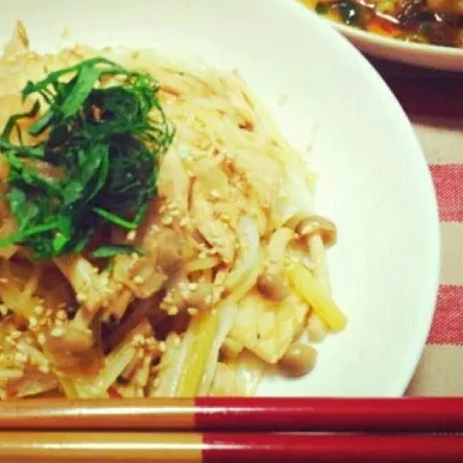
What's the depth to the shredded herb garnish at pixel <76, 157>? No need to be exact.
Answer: 0.35 m
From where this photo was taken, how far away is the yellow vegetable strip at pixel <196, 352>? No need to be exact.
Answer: 0.35 m
